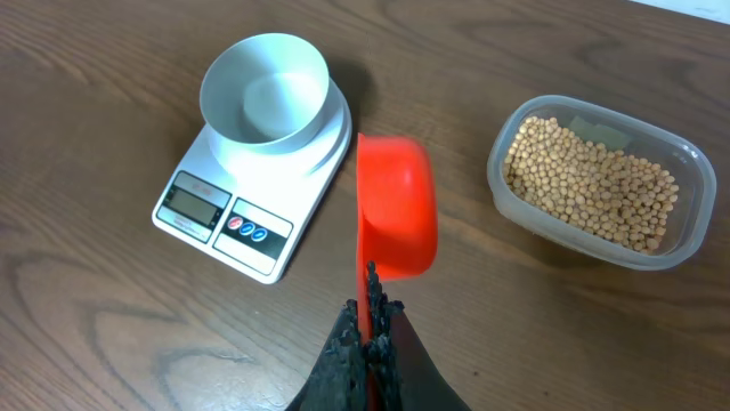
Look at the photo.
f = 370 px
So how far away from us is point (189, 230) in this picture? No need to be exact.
37cm.

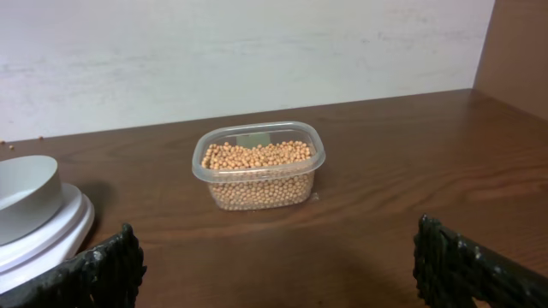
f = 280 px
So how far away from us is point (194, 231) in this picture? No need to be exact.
33cm.

